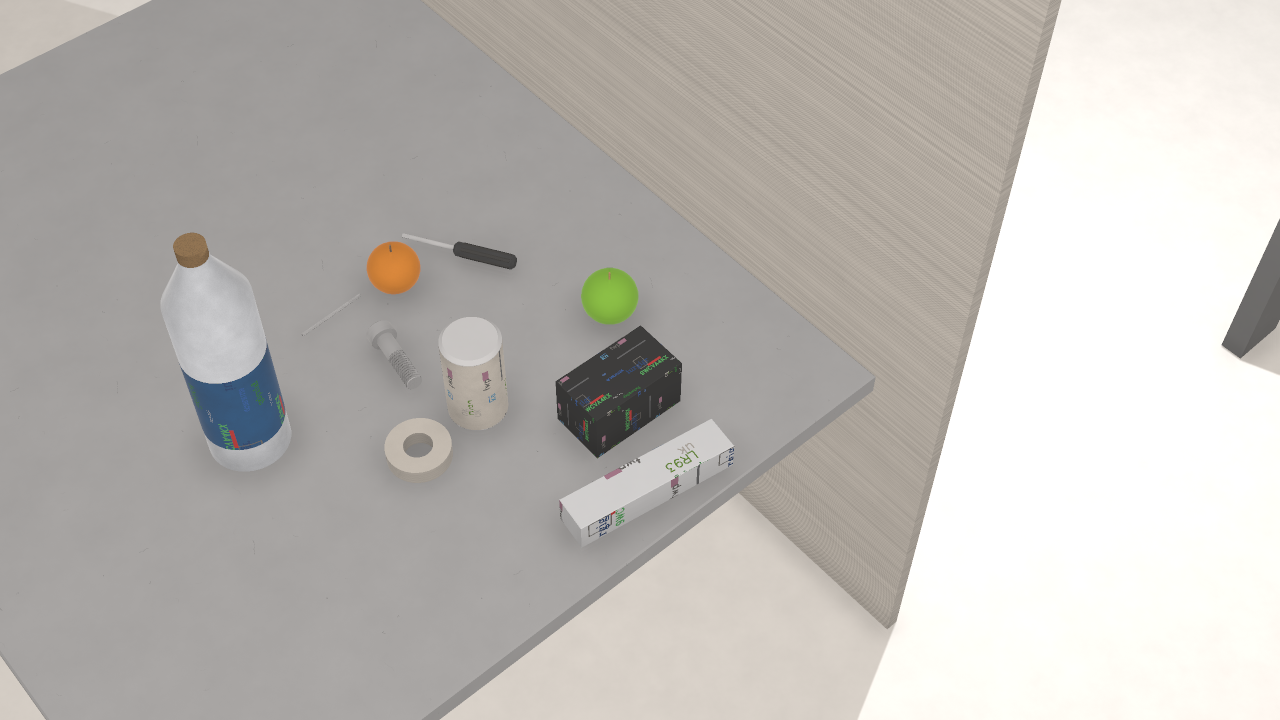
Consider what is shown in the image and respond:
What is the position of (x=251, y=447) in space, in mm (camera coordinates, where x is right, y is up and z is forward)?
(-405, -91, 1710)

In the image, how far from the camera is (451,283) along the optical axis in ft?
6.244

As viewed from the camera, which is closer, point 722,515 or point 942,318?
point 942,318

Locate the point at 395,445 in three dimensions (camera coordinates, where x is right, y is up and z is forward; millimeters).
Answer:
(-259, -91, 1740)

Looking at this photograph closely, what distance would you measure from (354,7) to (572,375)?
74.3 centimetres

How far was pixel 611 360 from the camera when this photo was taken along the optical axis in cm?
174.8

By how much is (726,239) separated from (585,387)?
551 mm

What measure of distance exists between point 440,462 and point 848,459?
0.743m

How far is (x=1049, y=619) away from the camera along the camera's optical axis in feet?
8.124

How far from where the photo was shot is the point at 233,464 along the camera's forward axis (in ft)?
5.683

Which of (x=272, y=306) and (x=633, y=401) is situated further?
(x=272, y=306)

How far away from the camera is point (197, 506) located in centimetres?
171.4

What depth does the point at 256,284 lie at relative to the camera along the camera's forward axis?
74.82 inches

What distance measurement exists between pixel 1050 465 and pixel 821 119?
3.236 feet

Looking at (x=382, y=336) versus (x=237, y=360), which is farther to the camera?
(x=382, y=336)

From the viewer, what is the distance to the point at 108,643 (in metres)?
1.615

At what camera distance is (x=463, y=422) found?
69.42 inches
